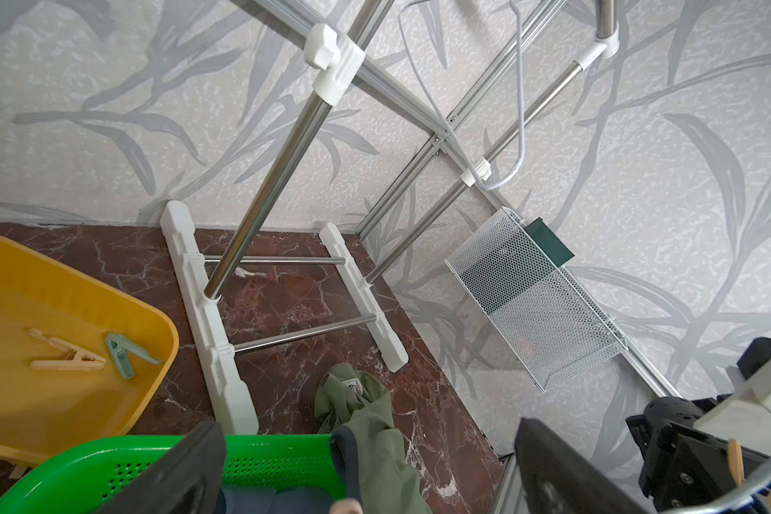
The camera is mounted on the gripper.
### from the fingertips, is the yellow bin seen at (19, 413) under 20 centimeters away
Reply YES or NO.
NO

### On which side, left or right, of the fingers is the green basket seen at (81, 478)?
To line up with the green basket seen at (81, 478), the gripper must shift left.

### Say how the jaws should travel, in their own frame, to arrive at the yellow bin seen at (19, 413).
The hand-frame displacement from the fingertips to the yellow bin seen at (19, 413) is 33.8 centimeters to the left, 16.1 centimeters down and 13.6 centimeters forward.

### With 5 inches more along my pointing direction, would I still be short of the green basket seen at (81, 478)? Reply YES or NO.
NO

